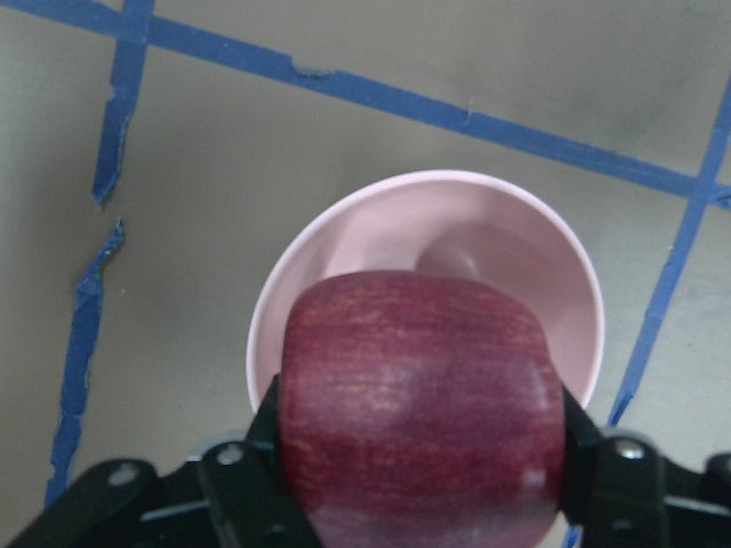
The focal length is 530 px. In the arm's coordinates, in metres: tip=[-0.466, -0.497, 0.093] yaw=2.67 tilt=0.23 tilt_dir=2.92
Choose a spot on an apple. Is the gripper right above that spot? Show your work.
Apple: at (423, 400)
Spot straight below the gripper: (413, 401)
Offset right in the picture: about -0.007 m
Offset up in the picture: about 0.014 m
Picture right, in the arm's axes = (cos(yaw), sin(yaw)) = (cos(2.67), sin(2.67)) = (-0.891, 0.454)
Picture up, in the arm's axes = (-sin(yaw), cos(yaw)) = (-0.454, -0.891)
Move = offset right * picture right + offset up * picture up = -0.007 * (-0.891, 0.454) + 0.014 * (-0.454, -0.891) = (0.000, -0.016) m
New position = tip + move = (-0.466, -0.497) + (0.000, -0.016) = (-0.466, -0.513) m
Distance to move = sqrt(0.000^2 + (-0.016)^2) = 0.016 m
Lined up (within 0.02 m)? 0.016 < 0.02, so yes
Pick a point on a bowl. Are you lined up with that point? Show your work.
Bowl: at (457, 218)
Spot straight below the gripper: (413, 401)
Offset right in the picture: about 0.037 m
Offset up in the picture: about 0.050 m
Picture right, in the arm's axes = (cos(yaw), sin(yaw)) = (cos(2.67), sin(2.67)) = (-0.891, 0.454)
Picture up, in the arm's axes = (-sin(yaw), cos(yaw)) = (-0.454, -0.891)
Move = offset right * picture right + offset up * picture up = 0.037 * (-0.891, 0.454) + 0.050 * (-0.454, -0.891) = (-0.056, -0.028) m
New position = tip + move = (-0.466, -0.497) + (-0.056, -0.028) = (-0.522, -0.525) m
Distance to move = sqrt((-0.056)^2 + (-0.028)^2) = 0.063 m
Lined up (within 0.02 m)? 0.063 >= 0.02, so no
